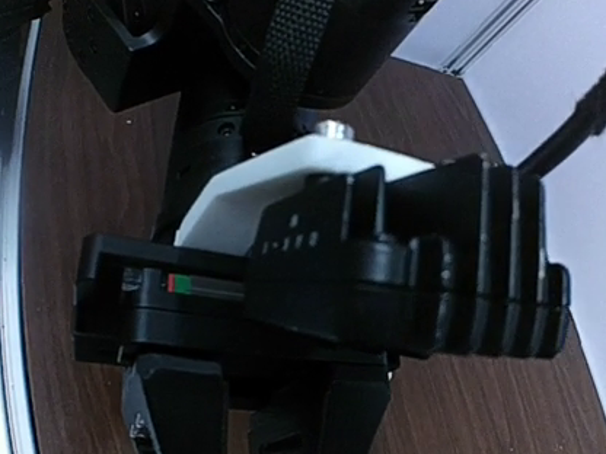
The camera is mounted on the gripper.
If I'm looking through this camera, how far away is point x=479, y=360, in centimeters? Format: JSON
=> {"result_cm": 52.7}
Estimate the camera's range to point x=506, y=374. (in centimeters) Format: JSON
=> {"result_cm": 53.6}
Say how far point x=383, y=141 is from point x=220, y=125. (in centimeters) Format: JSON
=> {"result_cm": 50.2}
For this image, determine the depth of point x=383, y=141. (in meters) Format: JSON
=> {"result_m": 0.637}
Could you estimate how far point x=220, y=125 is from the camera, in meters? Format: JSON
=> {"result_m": 0.159}
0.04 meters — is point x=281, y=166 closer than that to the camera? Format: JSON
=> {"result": false}
